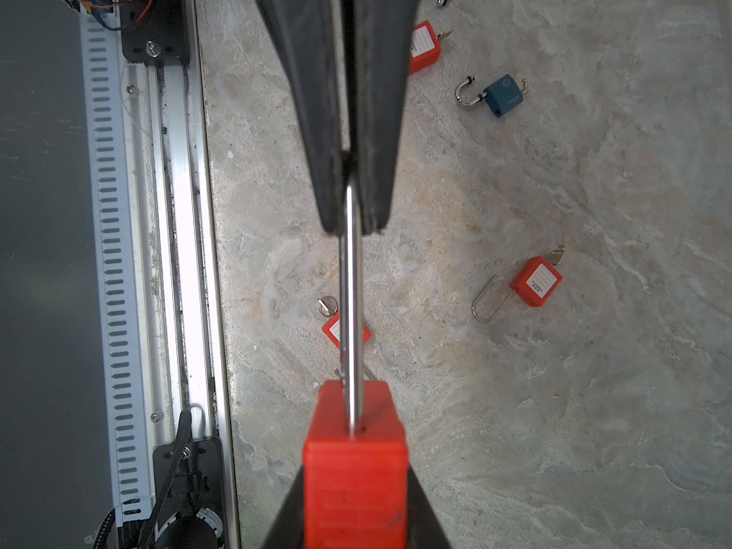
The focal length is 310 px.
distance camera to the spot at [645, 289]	43.1cm
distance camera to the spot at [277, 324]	35.9cm
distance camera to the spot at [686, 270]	44.2cm
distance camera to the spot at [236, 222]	36.4cm
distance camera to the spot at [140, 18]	35.3cm
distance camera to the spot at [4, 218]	32.3cm
